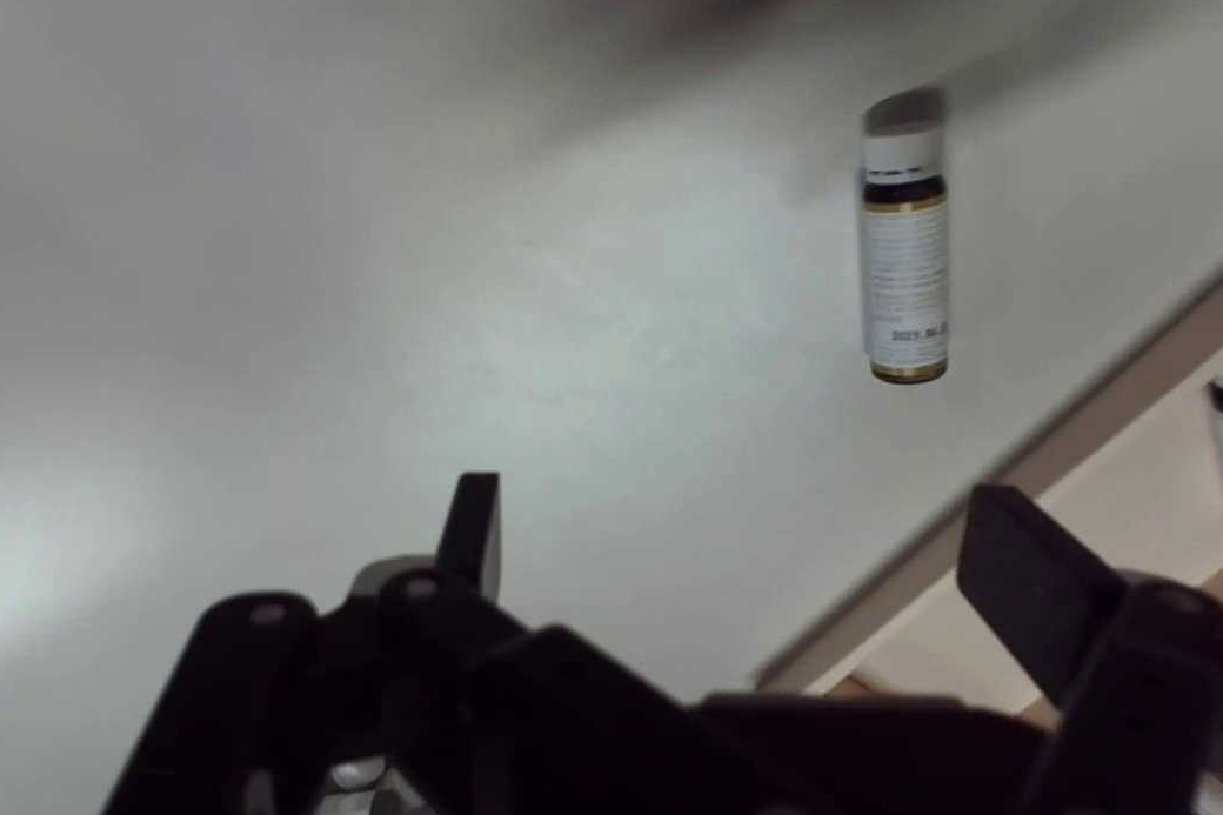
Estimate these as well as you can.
At full length, the loose white bottle @ <904, 286> measures close to 0.090 meters.
Edge to edge, the loose white bottle @ <904, 286> spans 0.026 meters.
From the viewpoint of this photo, the table @ <286, 218> is 0.302 meters away.
The loose white bottle @ <904, 286> lies at roughly 0.271 meters from the camera.
The estimated depth of the tray @ <1148, 386> from the camera is 0.278 meters.
